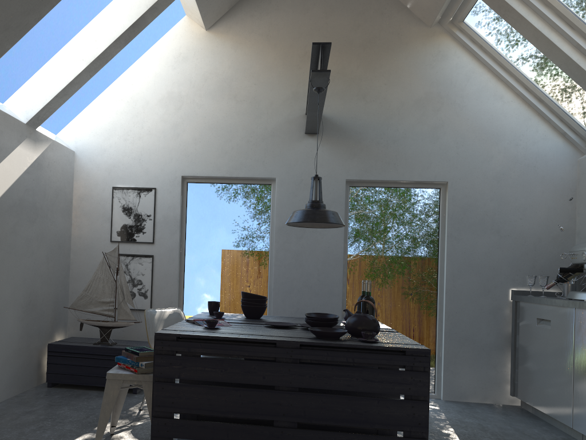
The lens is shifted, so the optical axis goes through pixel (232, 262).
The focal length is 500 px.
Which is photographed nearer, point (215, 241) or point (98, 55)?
point (98, 55)

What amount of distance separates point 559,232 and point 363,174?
1.91m

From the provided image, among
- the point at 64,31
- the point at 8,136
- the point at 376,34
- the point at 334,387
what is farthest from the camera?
the point at 64,31

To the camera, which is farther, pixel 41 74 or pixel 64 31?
pixel 64 31

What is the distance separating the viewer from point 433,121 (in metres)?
4.91

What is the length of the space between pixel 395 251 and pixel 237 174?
1.76 m

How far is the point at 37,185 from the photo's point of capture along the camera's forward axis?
4594 mm

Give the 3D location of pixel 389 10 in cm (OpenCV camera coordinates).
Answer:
(161, -251, 499)

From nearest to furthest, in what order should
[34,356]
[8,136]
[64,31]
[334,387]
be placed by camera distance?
1. [334,387]
2. [8,136]
3. [34,356]
4. [64,31]

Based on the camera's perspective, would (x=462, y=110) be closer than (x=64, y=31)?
Yes

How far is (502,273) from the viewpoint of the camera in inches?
190

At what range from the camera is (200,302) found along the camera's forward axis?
5.25 m

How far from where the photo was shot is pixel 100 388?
4.73m

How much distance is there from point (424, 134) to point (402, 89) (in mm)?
501

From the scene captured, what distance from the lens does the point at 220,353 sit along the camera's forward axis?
110 inches

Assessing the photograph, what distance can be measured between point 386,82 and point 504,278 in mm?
2218

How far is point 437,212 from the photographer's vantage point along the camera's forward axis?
16.3 ft

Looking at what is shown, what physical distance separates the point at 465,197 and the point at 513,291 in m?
1.00

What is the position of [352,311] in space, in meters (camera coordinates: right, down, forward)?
(1.21, 0.49, 5.04)

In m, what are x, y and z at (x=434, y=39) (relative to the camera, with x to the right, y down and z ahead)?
(2.02, -2.19, 4.93)

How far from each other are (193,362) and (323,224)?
1.62 meters

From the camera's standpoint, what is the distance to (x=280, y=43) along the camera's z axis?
511 centimetres

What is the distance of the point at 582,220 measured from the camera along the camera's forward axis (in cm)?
464
